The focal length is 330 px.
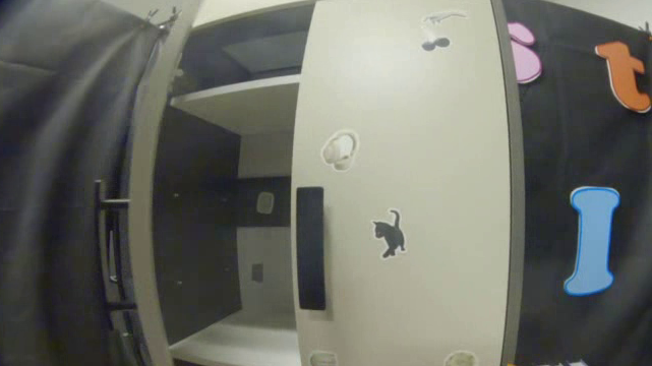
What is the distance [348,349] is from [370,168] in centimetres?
23.6

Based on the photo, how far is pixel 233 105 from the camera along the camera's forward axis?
1.573 feet

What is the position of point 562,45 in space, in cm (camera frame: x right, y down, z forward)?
(59.2, -47.5, 64.5)

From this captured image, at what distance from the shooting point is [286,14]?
1.484 feet

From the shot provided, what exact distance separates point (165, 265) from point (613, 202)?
37.92 inches

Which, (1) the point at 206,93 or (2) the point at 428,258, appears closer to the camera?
(2) the point at 428,258

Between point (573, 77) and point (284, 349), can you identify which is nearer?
point (284, 349)

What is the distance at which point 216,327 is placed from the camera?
0.53m

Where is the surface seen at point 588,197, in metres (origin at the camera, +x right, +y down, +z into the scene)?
(0.624, 0.013, 0.598)

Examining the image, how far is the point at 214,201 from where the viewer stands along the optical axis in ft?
1.93

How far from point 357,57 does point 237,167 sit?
0.39m

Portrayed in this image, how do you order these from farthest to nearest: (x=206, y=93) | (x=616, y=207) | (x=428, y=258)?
1. (x=616, y=207)
2. (x=206, y=93)
3. (x=428, y=258)

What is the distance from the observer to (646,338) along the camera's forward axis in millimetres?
463

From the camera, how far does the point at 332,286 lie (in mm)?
341

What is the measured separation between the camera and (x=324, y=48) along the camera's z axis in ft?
1.27

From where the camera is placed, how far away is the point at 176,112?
1.518 ft

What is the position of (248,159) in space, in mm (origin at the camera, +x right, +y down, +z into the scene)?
(-163, -60, 668)

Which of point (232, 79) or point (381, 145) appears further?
point (232, 79)

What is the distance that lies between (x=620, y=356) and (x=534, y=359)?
0.953 ft

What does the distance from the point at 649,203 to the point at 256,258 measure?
38.86 inches

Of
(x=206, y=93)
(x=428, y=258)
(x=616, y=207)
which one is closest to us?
(x=428, y=258)

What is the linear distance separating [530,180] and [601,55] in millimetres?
508

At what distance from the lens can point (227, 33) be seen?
493 mm
